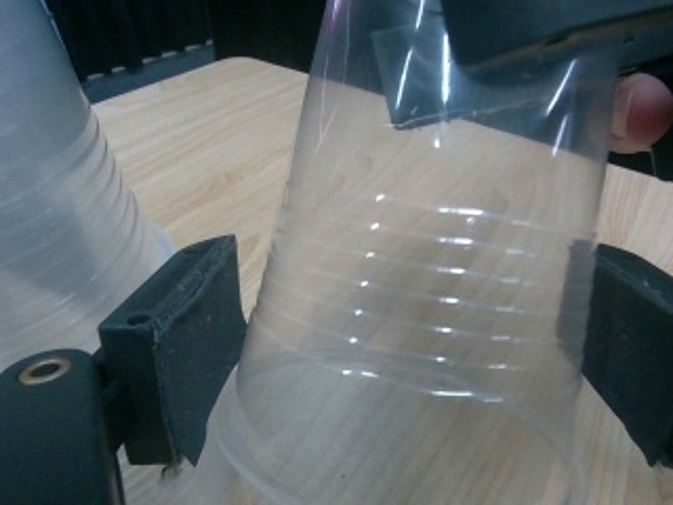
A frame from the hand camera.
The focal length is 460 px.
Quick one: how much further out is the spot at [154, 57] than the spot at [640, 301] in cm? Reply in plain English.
About 213.2cm.

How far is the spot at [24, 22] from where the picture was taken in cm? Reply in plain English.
It's roughly 7.2cm from the lens.

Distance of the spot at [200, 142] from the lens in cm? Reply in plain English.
I'd say 36.3cm.

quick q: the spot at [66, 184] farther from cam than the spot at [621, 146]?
No.

